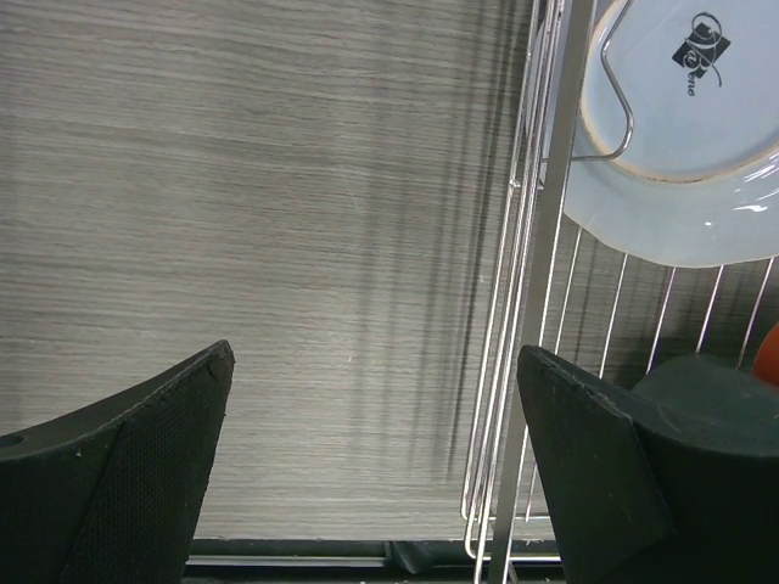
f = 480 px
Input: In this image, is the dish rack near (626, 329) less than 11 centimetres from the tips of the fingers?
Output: No
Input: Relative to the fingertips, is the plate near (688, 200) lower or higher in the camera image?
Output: Higher
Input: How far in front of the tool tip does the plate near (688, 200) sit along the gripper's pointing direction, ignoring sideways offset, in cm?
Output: 6.2 centimetres
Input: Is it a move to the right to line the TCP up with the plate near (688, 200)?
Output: Yes
